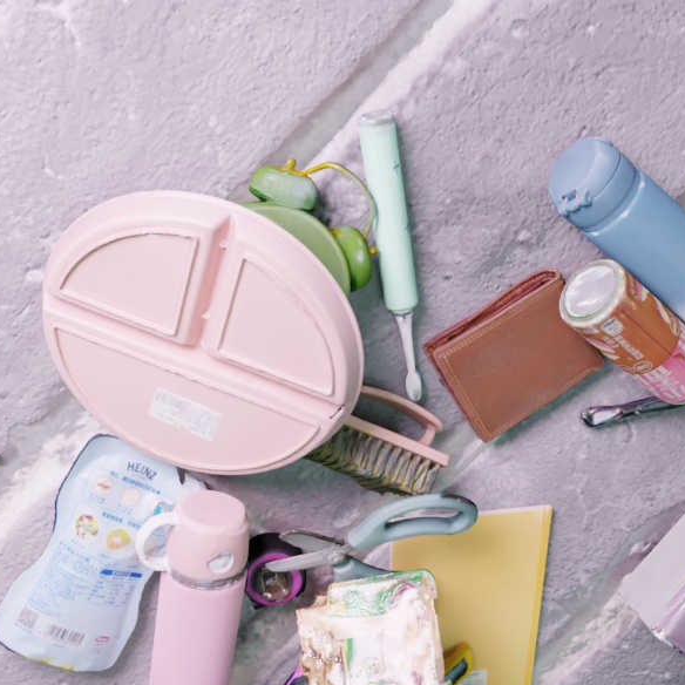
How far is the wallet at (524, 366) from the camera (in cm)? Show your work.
Opposite edges: (432, 365), (564, 280)
True size ≈ 12.5 cm
Apparent size = √((564 - 432)² + (365 - 280)²) = 157 px
Focal length ≈ 1080 px
Distance from the camera = focal length · true size / apparent size = 1080 · 12.5 / 157 = 86.0 cm
